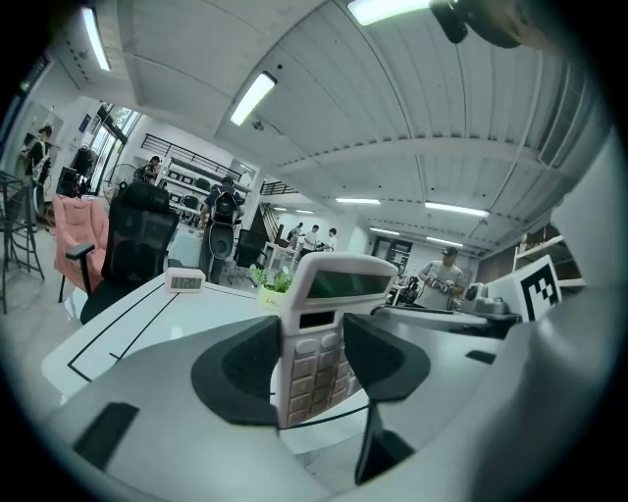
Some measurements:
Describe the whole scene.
A gripper holds a pale calculator with a dark display above a white table, where a small digital clock and a potted plant also sit. Behind the table are a pink chair, a black office chair and several people in a bright room with shelves. Long lights run across the white ceiling.
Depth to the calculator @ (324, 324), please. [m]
0.09 metres
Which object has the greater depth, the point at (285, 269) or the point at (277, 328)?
the point at (285, 269)
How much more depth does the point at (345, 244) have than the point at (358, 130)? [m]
3.21 metres
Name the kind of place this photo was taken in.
A workshop or lab-like indoor space
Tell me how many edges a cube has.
12 edges
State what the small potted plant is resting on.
The small potted plant is on the white table.
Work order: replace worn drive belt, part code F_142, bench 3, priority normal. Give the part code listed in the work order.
The part code is F_142.
